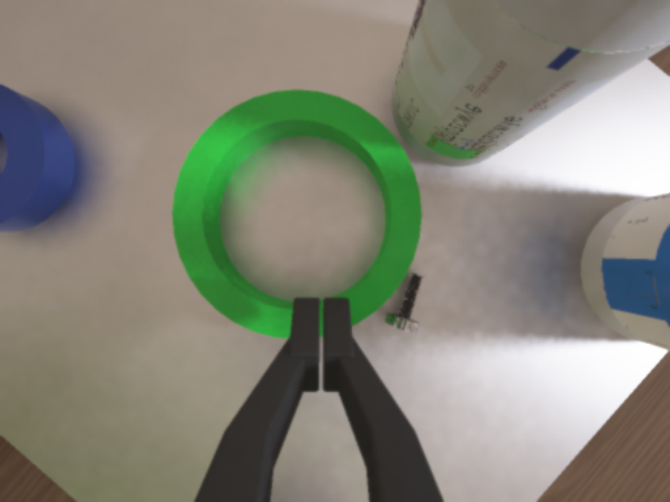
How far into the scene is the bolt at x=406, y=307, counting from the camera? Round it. 7in
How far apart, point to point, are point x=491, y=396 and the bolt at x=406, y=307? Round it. 2in
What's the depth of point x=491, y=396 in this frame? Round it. 7in
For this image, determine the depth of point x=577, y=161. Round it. 7in
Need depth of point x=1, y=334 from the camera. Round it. 8in
